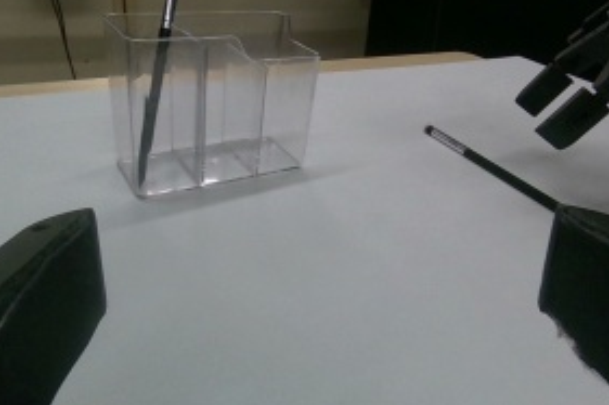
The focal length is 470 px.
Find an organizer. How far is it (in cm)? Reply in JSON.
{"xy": [239, 76], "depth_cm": 28.5}
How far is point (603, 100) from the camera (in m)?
0.300
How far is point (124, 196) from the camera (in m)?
0.301
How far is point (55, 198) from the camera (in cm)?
29.3
